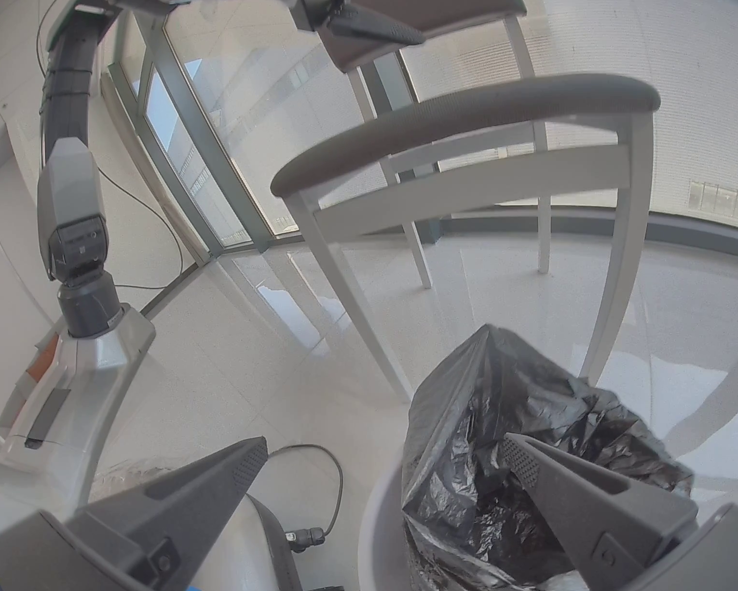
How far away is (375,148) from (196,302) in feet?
6.534

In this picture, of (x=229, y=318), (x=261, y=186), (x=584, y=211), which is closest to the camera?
(x=584, y=211)

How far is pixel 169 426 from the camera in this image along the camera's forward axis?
702 mm

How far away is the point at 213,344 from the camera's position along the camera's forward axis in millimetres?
1028

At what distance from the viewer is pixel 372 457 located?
0.399 metres

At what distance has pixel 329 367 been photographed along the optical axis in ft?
2.072

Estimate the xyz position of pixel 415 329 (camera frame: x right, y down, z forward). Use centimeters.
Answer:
(11.7, 8.4, 61.8)

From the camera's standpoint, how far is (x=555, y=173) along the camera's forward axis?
168 mm

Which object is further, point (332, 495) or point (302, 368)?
point (302, 368)

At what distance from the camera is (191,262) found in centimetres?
277.7

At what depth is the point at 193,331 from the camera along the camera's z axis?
4.151 ft

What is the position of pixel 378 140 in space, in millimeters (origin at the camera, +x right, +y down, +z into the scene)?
(6, -121, 179)

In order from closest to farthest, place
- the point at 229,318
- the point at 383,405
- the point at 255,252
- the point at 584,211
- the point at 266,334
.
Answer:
1. the point at 383,405
2. the point at 584,211
3. the point at 266,334
4. the point at 229,318
5. the point at 255,252

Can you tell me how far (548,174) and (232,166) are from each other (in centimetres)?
196.7

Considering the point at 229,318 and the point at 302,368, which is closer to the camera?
the point at 302,368

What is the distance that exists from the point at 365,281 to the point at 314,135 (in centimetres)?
79.8

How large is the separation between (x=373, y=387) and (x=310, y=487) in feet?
0.803

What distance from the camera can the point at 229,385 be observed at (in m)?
0.744

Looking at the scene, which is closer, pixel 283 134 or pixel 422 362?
pixel 422 362

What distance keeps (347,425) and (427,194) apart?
1.488 feet

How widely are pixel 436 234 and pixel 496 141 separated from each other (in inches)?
19.96

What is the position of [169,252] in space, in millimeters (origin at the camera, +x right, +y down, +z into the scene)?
(-2416, -557, 2551)

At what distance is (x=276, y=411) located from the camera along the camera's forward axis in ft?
1.901
